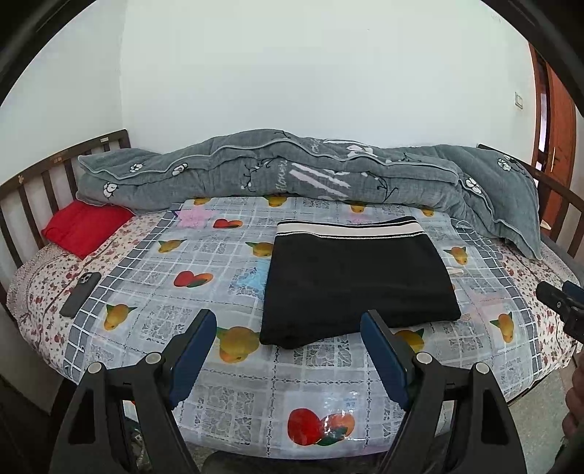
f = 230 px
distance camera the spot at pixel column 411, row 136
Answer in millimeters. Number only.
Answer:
747
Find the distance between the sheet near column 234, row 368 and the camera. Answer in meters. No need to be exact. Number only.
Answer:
0.26
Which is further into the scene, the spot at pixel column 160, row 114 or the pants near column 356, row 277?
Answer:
spot at pixel column 160, row 114
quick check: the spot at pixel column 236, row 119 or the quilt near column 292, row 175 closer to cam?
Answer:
quilt near column 292, row 175
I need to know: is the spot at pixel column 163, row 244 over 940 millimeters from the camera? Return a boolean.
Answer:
False
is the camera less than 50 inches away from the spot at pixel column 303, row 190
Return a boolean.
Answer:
True
